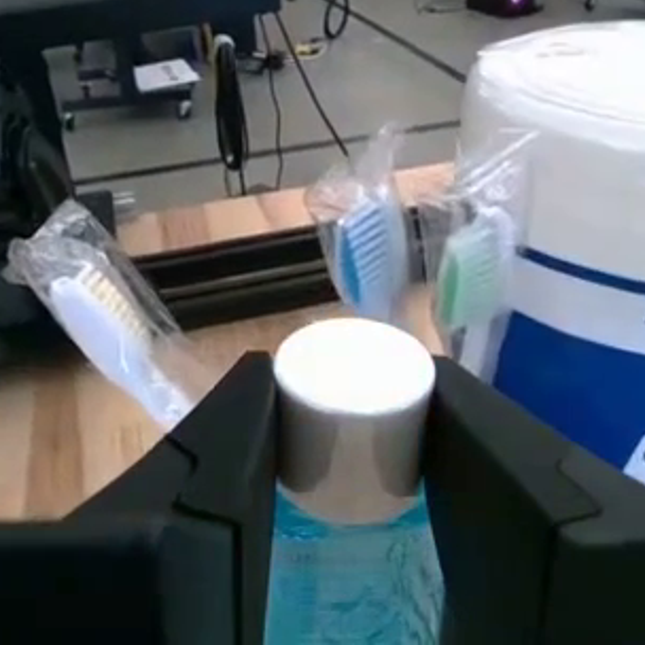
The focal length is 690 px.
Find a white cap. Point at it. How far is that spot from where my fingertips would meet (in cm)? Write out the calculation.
Where the fingertips would meet: at (346, 382), depth ≈ 10.9 cm
White cap: at (351, 365), depth ≈ 9.4 cm
Forward = object depth − fingertip depth = 9.4 − 10.9 = -1.5 cm
Right of the fingertips ≈ -0.1 cm
Down from the fingertips ≈ -0.5 cm
Distance = √(forward² + right² + down²) = √((-1.5)² + (-0.1)² + (-0.5)²) = 1.6 cm
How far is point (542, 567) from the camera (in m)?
0.062
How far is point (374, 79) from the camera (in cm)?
355.7
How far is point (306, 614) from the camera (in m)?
0.103
